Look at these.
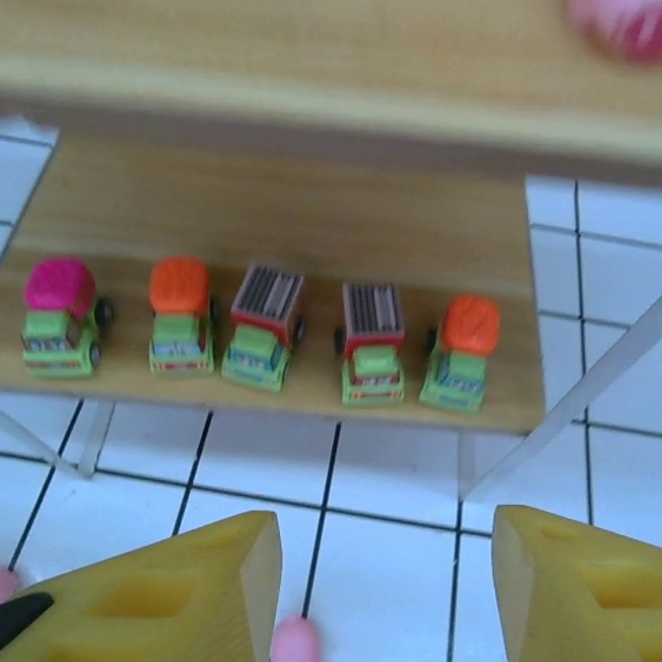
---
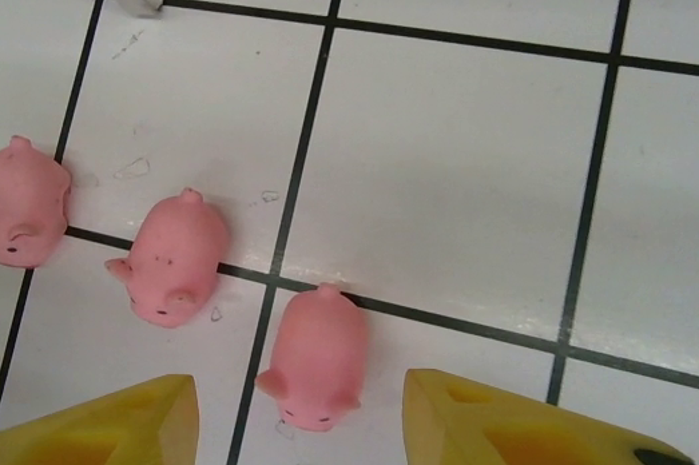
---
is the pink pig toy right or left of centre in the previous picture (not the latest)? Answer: Right
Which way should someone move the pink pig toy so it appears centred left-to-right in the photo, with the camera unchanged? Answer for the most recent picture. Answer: Right
